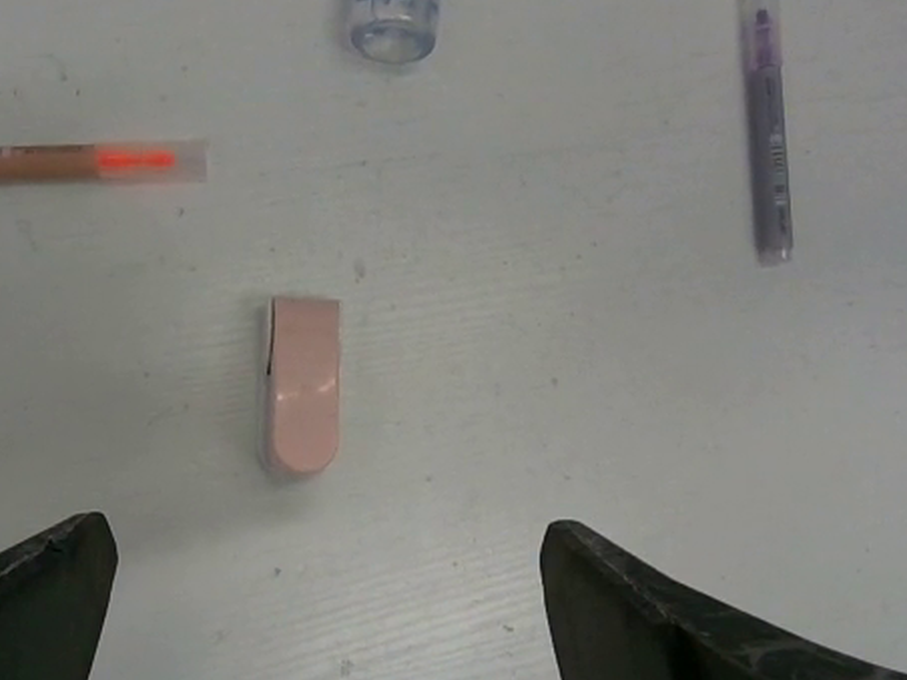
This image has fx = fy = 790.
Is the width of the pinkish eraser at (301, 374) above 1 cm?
Yes.
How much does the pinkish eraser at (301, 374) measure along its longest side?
6.1 cm.
